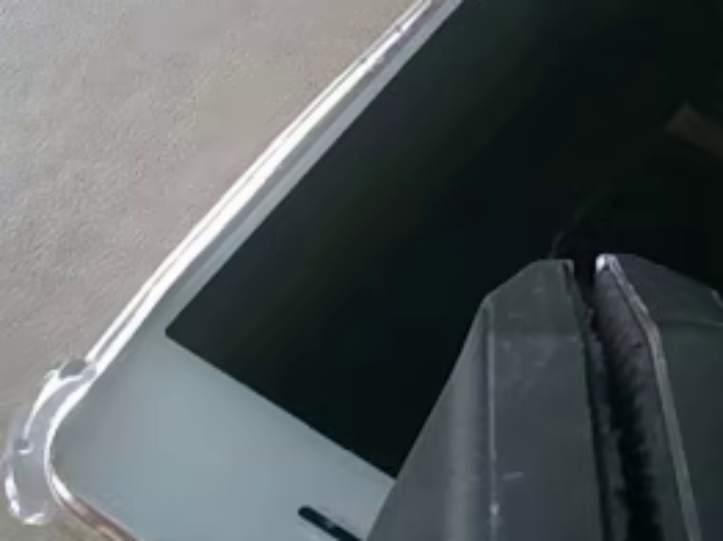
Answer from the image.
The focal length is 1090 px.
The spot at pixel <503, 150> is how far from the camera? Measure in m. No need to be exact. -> 0.13 m
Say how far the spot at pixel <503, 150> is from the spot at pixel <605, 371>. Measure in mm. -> 55 mm
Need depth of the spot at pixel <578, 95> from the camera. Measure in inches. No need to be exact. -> 5 in
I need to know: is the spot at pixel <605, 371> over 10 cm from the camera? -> no
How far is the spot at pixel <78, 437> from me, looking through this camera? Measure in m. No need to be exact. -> 0.10 m
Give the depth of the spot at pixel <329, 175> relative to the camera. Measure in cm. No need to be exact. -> 12 cm
